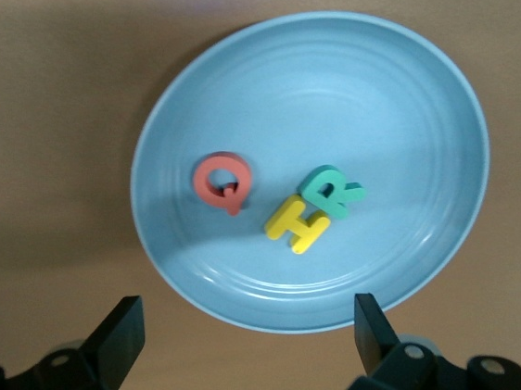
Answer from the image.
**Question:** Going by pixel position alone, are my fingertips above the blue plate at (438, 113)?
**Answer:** No.

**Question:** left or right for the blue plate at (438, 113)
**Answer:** Right.

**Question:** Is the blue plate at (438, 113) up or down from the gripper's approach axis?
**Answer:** Up.

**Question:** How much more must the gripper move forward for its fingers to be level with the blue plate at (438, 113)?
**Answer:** 4.1 centimetres.

